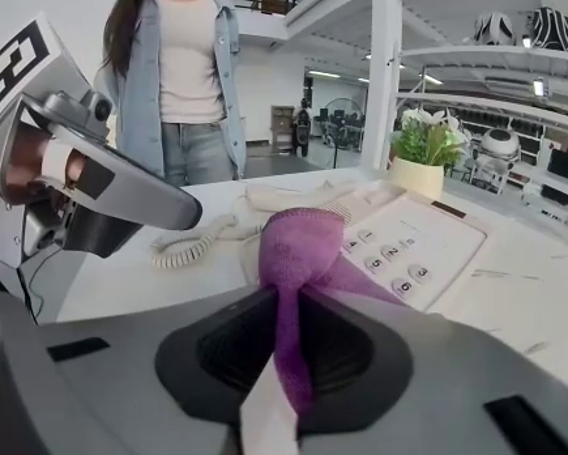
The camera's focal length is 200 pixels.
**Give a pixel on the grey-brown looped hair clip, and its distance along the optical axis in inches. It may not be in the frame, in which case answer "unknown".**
unknown

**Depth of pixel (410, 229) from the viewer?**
6.6 in

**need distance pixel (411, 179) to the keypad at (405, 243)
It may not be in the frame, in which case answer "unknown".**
10.8 in

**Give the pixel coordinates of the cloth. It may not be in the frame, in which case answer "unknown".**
(302, 246)

